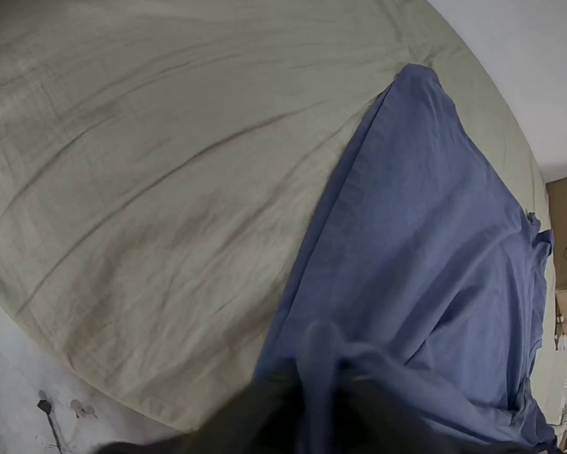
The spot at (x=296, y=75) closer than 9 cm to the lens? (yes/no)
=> no
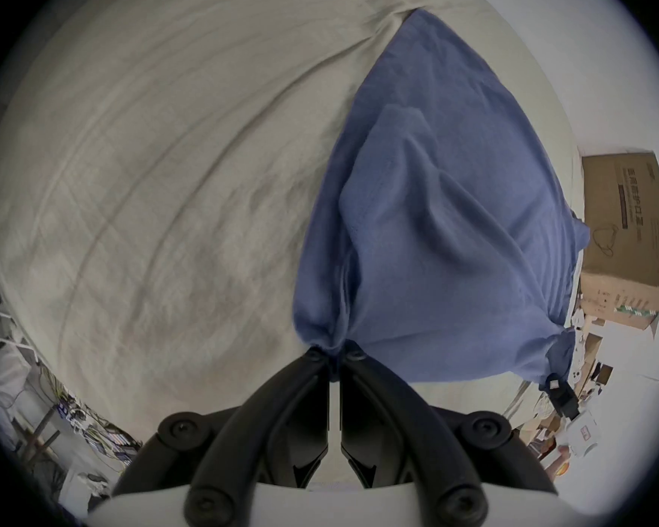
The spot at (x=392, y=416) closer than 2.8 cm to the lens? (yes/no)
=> no
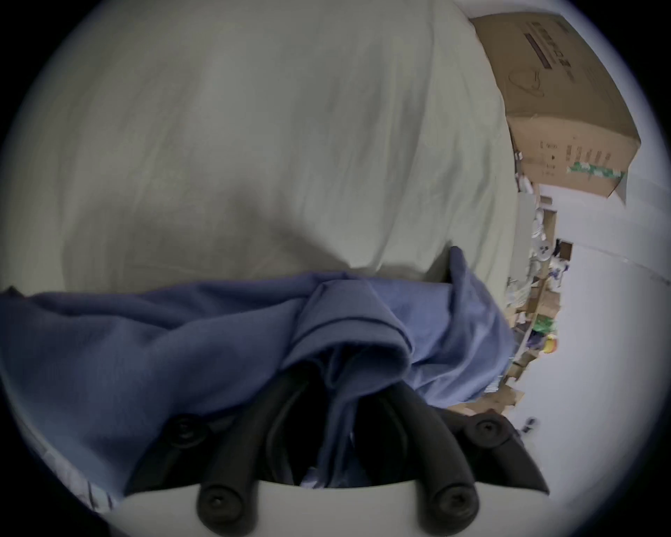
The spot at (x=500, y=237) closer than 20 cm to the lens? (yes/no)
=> no
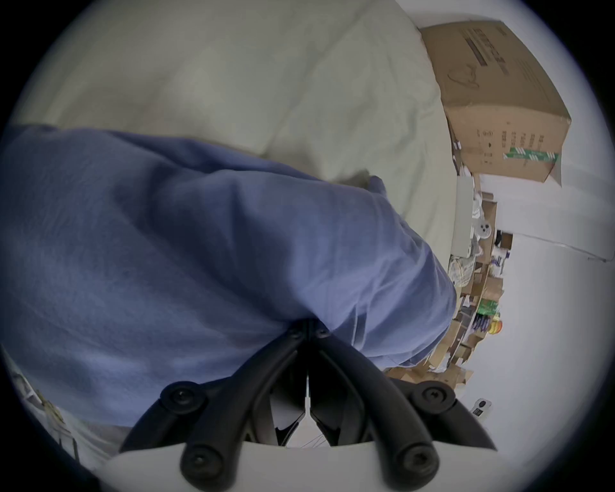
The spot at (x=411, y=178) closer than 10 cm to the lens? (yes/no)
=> no
